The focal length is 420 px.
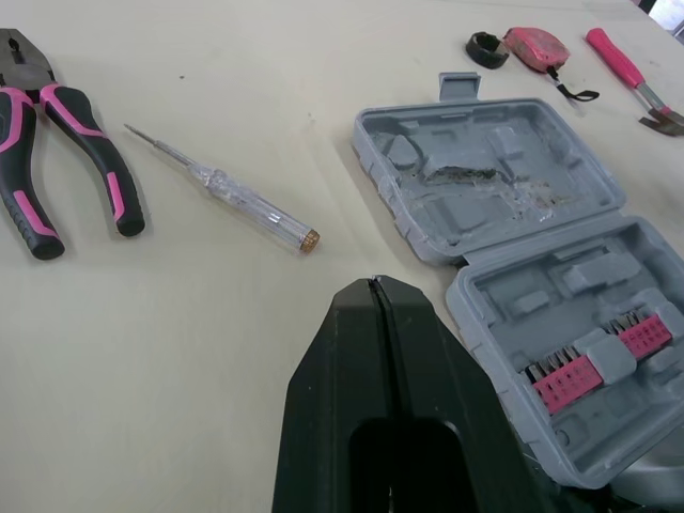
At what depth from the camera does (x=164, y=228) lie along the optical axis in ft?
0.73

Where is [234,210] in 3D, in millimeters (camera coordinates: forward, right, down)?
(240, -61, -28)

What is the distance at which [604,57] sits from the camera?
515mm

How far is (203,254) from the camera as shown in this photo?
8.71 inches

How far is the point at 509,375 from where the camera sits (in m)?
0.21

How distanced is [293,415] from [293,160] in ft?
0.76

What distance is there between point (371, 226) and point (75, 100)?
0.18m

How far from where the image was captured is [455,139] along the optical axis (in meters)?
0.32

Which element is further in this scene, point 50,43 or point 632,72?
point 632,72

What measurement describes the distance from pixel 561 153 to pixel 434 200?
0.15 meters

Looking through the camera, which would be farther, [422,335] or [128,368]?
[128,368]

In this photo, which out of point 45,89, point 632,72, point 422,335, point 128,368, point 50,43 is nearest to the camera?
point 422,335

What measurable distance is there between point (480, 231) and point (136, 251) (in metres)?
0.20

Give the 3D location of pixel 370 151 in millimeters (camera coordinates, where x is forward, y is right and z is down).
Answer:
(270, 18, -69)

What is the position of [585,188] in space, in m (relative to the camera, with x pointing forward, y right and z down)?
(0.330, 0.192, -0.056)

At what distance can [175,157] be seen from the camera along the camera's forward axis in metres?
0.24

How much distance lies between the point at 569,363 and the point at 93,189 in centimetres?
27.1

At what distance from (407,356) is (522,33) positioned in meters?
0.49

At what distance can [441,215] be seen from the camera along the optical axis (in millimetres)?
273

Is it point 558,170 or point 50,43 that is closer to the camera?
point 50,43

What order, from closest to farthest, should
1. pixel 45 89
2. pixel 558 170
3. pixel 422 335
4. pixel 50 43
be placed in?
1. pixel 422 335
2. pixel 45 89
3. pixel 50 43
4. pixel 558 170

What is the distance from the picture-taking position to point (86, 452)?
0.16 meters

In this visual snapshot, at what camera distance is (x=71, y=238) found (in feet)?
0.67
